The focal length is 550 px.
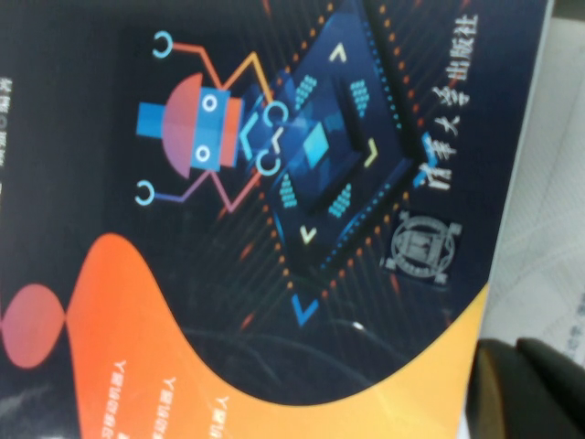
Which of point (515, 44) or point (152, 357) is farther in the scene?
point (152, 357)

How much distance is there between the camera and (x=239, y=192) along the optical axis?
12.5cm

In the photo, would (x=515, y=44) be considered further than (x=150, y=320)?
No

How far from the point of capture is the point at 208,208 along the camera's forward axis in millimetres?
128

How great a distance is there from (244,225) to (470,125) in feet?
0.171

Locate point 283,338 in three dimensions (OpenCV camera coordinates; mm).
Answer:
(-2, 24, 124)

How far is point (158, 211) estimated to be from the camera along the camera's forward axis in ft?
0.435

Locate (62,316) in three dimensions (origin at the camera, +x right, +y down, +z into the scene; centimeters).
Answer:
(-5.9, 2.2, 14.4)

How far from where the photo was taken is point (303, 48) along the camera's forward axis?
4.67 inches

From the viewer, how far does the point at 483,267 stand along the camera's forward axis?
11.1 cm

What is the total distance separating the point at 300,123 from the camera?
120mm

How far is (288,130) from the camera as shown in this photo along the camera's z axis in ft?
0.396

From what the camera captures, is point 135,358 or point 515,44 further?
point 135,358

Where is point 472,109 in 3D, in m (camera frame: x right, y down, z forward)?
(0.036, -0.024, 0.110)

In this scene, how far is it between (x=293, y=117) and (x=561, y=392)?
0.240ft

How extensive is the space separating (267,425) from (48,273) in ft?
0.226

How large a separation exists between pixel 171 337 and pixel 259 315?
0.078 feet

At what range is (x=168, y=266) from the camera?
0.133 meters

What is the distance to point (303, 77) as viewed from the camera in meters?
0.119

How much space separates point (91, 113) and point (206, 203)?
0.039 m

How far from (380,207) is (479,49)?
36mm
